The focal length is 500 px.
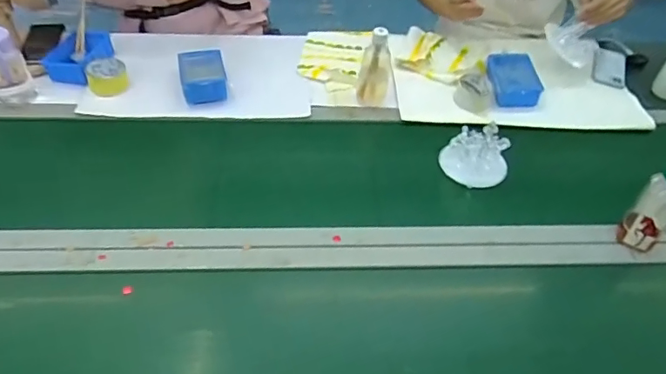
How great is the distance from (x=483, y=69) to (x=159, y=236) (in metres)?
0.85

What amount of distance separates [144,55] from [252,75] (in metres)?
0.25

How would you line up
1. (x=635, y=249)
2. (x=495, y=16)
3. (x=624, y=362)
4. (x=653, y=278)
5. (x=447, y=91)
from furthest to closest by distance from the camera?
(x=495, y=16) > (x=447, y=91) > (x=653, y=278) > (x=635, y=249) > (x=624, y=362)

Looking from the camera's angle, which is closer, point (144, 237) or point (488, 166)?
point (144, 237)

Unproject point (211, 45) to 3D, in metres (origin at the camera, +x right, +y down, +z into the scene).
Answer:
(-0.287, -0.335, 1.202)

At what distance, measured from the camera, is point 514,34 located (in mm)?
1491

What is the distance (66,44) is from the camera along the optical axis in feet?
3.86

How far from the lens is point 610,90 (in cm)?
124.9

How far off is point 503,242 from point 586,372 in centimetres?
24.6

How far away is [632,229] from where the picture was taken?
86.9cm

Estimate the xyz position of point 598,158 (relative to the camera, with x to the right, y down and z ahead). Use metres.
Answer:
(0.631, -0.067, 1.199)

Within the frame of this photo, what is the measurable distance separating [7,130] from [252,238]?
0.76 metres

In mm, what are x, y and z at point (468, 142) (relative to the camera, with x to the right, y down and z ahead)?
(263, -87, 978)

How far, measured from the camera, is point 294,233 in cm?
86.6

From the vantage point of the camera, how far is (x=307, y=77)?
120.5 cm

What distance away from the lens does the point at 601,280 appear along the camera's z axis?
103.4 cm

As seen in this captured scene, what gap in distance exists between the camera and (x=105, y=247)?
0.82 m

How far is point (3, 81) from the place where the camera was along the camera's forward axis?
101.3 centimetres

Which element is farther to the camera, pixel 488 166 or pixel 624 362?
pixel 488 166

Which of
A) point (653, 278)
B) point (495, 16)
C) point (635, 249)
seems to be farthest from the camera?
point (495, 16)

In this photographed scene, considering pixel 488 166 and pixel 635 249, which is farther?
pixel 488 166

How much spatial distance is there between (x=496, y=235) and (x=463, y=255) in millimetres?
74

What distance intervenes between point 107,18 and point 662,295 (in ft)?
4.79
